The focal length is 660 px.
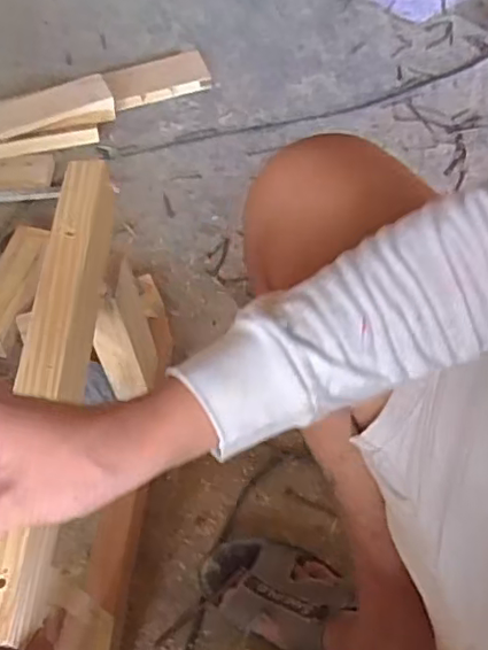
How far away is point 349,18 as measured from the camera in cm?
135.9

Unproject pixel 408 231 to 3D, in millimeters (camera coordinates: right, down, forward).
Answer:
(85, -47, 377)

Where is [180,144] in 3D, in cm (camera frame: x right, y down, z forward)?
(-11.1, -29.2, 113.3)

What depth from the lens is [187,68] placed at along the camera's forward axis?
1.215 metres

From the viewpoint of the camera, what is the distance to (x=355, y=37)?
1309 mm

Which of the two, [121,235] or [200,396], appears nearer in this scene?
[200,396]

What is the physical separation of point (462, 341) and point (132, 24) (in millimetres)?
1193

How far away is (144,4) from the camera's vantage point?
4.624 feet

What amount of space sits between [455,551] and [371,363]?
0.155 m

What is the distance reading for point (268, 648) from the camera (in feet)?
2.157

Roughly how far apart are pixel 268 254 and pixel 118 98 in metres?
0.783

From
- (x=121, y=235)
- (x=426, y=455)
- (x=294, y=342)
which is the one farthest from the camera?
(x=121, y=235)

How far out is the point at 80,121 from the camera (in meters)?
1.092

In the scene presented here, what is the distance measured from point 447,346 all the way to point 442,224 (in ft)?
0.208

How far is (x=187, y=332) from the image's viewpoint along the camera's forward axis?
2.953ft

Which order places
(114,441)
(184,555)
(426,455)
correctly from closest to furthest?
(114,441) < (426,455) < (184,555)

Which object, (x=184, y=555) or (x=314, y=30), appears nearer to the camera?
(x=184, y=555)

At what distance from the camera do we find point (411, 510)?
44.9 centimetres

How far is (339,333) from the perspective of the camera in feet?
1.167

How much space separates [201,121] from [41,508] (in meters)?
0.961

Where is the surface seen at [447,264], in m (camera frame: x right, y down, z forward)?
(0.101, -0.028, 0.359)

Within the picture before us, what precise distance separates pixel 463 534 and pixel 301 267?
0.214 metres

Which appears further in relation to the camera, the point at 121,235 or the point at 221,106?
the point at 221,106
